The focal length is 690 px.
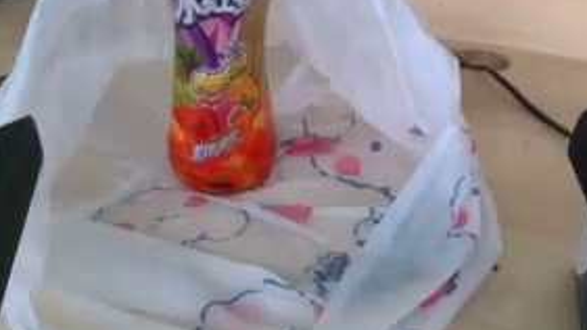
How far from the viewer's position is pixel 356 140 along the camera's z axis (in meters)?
0.453

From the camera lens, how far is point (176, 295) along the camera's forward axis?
0.322 meters

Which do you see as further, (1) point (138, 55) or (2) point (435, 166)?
(1) point (138, 55)

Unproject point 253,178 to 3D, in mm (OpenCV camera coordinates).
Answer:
(-24, 8, 408)

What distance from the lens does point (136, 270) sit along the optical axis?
1.103 feet

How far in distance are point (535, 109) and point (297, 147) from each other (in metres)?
0.186

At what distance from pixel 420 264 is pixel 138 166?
18.9 cm

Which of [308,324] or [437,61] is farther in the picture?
[437,61]

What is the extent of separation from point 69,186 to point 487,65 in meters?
0.363

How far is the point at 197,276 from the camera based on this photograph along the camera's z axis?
1.101 feet

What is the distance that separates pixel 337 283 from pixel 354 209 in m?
0.064

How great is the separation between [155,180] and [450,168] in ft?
0.571

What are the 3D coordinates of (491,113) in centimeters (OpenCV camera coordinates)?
(14.5, -3.7, 51.2)

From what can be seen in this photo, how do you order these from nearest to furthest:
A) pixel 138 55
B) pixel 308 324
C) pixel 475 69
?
1. pixel 308 324
2. pixel 138 55
3. pixel 475 69

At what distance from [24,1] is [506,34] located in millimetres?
478

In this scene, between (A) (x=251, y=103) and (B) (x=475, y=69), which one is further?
(B) (x=475, y=69)

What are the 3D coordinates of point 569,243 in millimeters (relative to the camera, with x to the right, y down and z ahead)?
(148, 42, 377)

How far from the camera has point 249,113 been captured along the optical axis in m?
0.391

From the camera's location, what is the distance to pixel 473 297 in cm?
33.8

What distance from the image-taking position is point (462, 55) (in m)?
0.603

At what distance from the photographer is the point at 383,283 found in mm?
325

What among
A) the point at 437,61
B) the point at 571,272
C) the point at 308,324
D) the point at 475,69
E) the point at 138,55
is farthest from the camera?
the point at 475,69

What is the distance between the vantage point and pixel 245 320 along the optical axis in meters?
0.313
